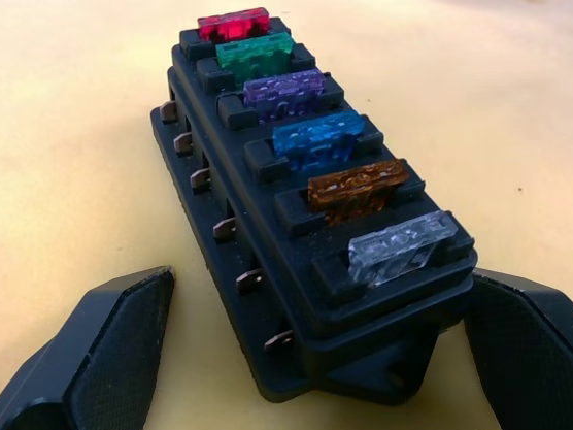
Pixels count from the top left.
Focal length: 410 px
Cropping in from just one edge, from which edge, bottom or top, would the red fuse at pixel (234, 26) survive longer than the purple fuse at pixel (277, 97)?
1: top
2: bottom
Answer: 2
If a robot wrongly reported which side of the red fuse at pixel (234, 26) the blue fuse at pixel (321, 141) is on, what did it report, right or left?
1: right
2: left
Answer: 2
